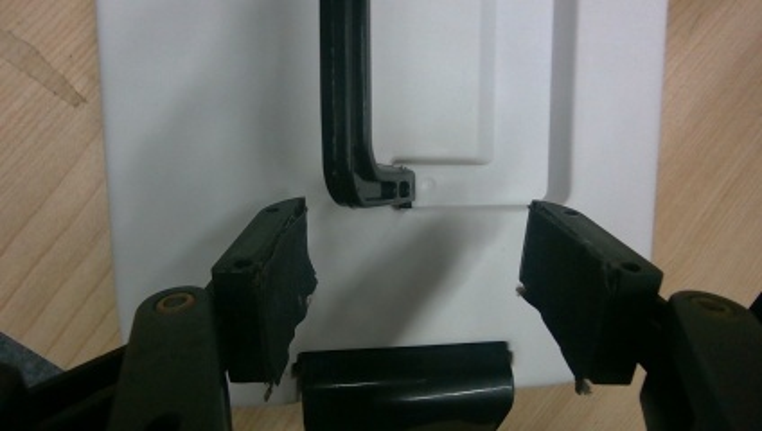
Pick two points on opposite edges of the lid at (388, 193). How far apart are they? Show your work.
True span ≈ 17.8 cm
Edge pixels: (110, 193), (655, 193)
Span in pixels = 655 − 110 = 545 px
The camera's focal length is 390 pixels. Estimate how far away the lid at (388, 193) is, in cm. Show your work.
Depth = focal length × true span ÷ span in pixels = 390 × 17.8 ÷ 545 = 12.7 cm
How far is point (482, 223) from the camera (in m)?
0.13
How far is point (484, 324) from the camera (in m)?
0.13
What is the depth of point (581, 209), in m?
0.13
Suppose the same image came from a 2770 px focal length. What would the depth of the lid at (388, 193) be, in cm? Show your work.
Depth = focal length × true span ÷ span in pixels = 2770 × 17.8 ÷ 545 = 90.5 cm
